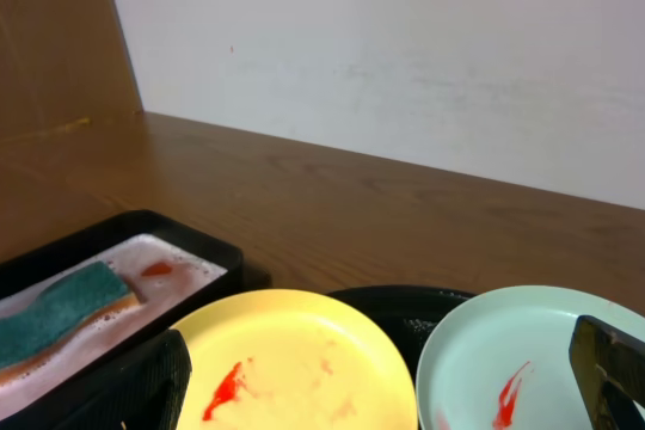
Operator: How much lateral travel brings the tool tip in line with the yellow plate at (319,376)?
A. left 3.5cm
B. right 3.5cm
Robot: A
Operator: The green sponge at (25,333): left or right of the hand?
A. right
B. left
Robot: B
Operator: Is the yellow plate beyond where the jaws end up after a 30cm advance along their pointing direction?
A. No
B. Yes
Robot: A
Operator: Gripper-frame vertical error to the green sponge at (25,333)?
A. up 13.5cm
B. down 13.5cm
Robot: B
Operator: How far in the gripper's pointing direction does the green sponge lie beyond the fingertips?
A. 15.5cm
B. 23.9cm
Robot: A
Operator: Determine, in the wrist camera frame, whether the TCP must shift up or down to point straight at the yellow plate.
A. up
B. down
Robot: B
